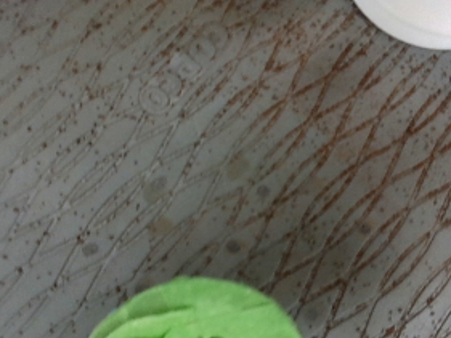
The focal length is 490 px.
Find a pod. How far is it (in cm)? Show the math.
Location: (195, 327)
Endpoints: (95, 326), (296, 326)
Size in the image = 296 - 95 = 201 px
Physical size: about 4.1 cm
Depth = focal length * physical size / size in the image = 490 * 4.1 / 201 = 10.0 cm
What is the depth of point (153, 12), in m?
0.15
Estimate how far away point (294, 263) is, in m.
0.14
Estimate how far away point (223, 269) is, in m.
0.14
